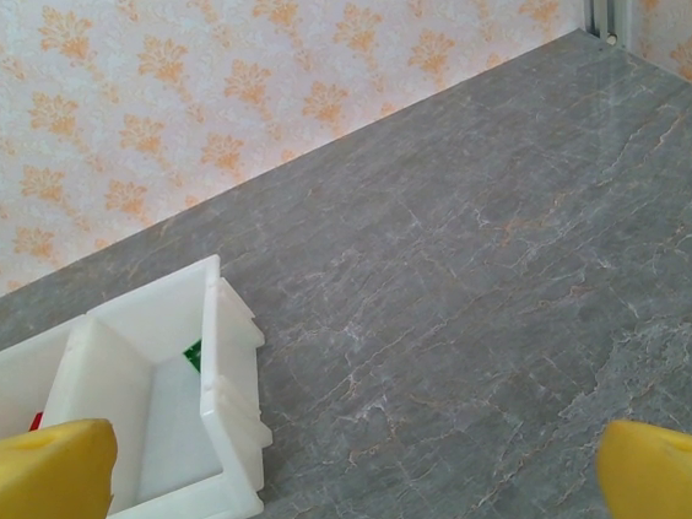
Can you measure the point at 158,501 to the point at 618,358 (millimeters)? 283 millimeters
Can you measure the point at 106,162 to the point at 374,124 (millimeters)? 333 millimeters
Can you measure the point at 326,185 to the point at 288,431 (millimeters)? 282 millimeters
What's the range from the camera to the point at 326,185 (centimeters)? 53.1 centimeters
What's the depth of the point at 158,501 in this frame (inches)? 11.0 inches
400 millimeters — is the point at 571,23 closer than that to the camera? No
